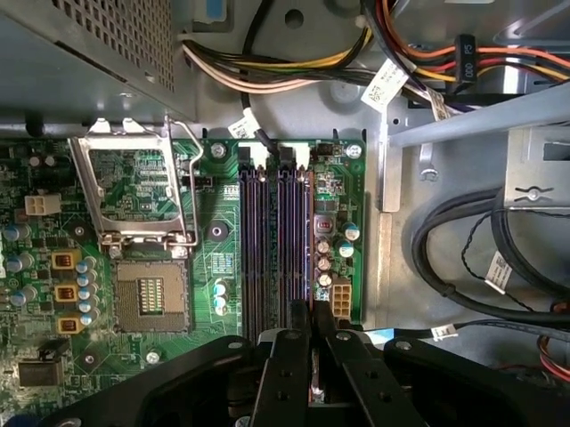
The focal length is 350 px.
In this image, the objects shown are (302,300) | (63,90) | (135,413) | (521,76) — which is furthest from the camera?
(521,76)

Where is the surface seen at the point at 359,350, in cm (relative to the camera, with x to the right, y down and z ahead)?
(2.3, 4.1, 10.8)

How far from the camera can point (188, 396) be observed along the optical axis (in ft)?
0.302

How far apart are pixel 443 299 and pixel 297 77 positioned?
0.515 ft

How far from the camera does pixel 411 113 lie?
0.628ft

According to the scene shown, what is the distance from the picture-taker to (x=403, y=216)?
20.9cm

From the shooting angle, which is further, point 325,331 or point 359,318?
point 359,318

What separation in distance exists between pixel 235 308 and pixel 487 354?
16.2 cm

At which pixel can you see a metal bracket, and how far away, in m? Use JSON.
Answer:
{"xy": [463, 124], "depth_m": 0.115}

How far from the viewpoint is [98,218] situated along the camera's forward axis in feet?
0.590

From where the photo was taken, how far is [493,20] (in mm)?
147

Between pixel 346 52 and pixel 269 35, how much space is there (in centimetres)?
4.3

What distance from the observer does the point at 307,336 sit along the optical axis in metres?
0.125

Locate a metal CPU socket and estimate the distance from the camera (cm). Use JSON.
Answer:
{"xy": [146, 294], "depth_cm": 19.6}

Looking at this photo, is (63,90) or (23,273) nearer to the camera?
(63,90)

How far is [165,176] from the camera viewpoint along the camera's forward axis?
0.613ft

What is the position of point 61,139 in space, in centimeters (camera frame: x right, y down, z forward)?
(-11.8, -4.1, 18.3)

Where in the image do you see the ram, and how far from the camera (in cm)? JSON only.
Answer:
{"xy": [309, 240], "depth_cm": 18.6}

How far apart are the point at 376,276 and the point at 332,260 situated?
0.034m

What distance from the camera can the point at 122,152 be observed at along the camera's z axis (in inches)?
7.26
